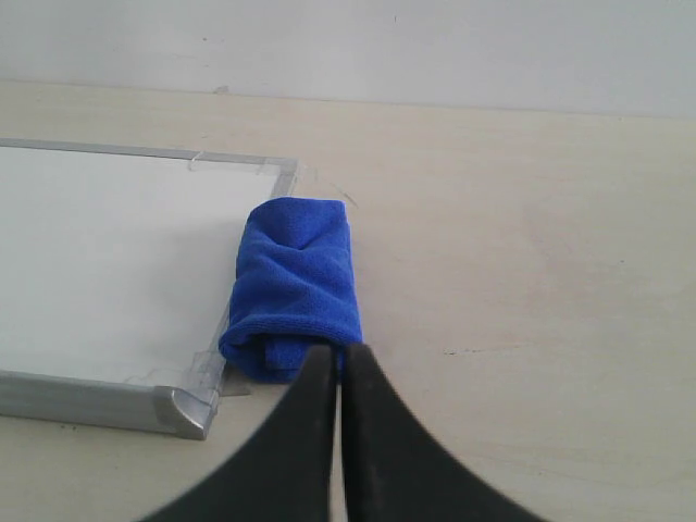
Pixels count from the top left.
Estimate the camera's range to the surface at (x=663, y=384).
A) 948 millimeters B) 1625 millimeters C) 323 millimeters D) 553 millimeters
C)

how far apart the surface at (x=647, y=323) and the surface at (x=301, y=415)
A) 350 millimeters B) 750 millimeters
A)

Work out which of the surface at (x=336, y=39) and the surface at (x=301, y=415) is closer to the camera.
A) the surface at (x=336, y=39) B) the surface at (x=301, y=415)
B)

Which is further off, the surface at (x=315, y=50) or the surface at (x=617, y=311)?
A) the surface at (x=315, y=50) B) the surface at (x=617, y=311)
A)

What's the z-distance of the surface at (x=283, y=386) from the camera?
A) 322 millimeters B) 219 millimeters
A)

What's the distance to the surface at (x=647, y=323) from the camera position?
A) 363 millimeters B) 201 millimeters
A)

